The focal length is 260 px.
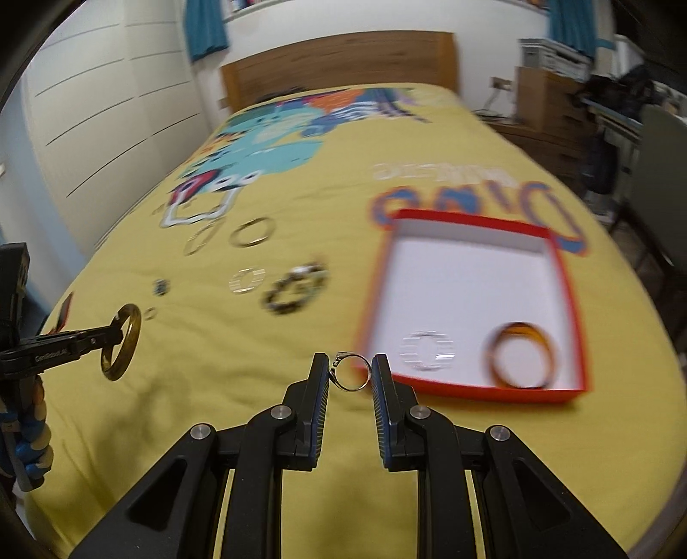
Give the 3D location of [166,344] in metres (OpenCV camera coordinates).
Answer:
(-0.230, 0.064, 0.272)

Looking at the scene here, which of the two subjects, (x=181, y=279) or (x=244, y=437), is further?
(x=181, y=279)

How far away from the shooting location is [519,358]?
20.3cm

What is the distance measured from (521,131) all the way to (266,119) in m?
1.440

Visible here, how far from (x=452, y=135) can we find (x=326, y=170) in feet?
1.458

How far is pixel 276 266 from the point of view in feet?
1.070

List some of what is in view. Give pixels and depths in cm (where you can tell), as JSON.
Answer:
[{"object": "small silver ring", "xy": [349, 376]}, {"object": "orange-and-black bangle", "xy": [521, 359]}, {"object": "red box", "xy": [472, 389], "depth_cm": 17.2}, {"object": "silver bangle", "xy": [426, 351]}, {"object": "wooden headboard", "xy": [338, 59]}]

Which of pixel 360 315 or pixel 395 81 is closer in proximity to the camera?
pixel 360 315

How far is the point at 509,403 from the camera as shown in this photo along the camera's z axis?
17.9 centimetres

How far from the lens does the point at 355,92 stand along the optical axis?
1080mm

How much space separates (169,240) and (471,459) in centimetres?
57.5

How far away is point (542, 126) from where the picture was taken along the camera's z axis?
1006 millimetres

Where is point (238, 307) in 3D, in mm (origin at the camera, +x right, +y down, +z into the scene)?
(-128, 15, 290)

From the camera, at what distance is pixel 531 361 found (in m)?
0.198

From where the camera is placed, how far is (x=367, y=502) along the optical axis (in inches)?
5.75

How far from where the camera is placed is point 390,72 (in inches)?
47.61

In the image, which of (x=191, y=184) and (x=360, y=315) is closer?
(x=360, y=315)

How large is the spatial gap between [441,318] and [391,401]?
179 mm
